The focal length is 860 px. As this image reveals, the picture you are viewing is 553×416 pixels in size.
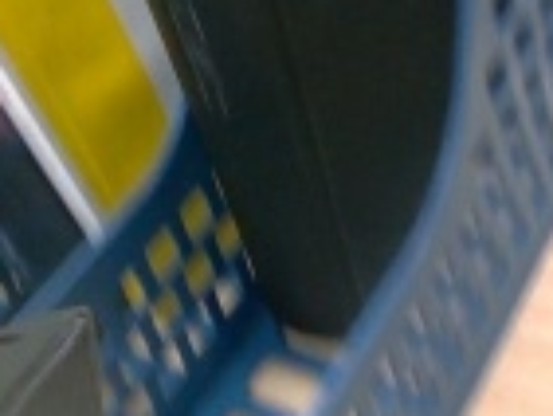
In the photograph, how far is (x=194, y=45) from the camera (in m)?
0.225

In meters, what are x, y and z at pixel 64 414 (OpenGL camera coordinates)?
(-0.022, -0.021, -0.089)

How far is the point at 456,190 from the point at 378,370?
0.049 meters

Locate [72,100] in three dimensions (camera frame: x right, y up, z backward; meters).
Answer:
(-0.060, 0.032, -0.267)

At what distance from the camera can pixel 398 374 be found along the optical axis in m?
0.206

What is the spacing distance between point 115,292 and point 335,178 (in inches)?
2.74

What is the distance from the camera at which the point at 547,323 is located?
11.14 inches

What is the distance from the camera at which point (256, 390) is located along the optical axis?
291 mm

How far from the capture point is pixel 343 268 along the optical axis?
0.267 meters

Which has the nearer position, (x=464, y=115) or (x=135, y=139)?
(x=464, y=115)

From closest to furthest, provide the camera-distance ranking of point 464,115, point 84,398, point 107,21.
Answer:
point 84,398
point 464,115
point 107,21

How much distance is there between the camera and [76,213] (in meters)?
0.291

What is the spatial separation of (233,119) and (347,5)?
43 mm

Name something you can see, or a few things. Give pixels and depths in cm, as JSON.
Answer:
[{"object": "black book", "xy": [307, 49], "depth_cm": 22.0}]

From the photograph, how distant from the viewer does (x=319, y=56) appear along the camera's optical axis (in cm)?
22.3

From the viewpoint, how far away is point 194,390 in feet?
0.937

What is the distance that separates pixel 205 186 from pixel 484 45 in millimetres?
98
